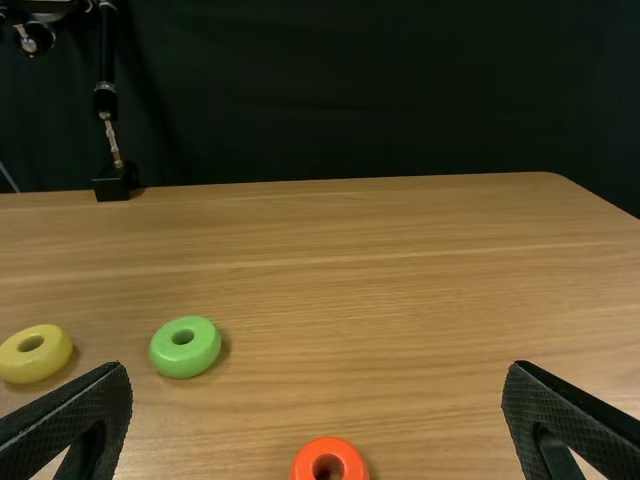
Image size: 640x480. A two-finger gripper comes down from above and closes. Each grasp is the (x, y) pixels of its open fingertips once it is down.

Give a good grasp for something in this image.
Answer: [[138, 368], [233, 338]]

